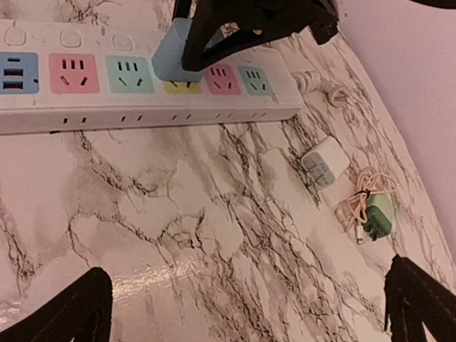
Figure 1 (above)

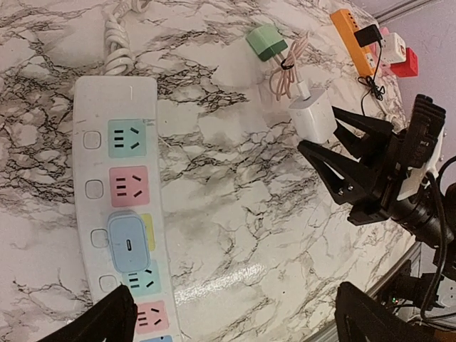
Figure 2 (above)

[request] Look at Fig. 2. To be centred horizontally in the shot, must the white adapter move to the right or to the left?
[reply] Left
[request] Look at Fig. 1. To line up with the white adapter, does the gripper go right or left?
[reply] Right
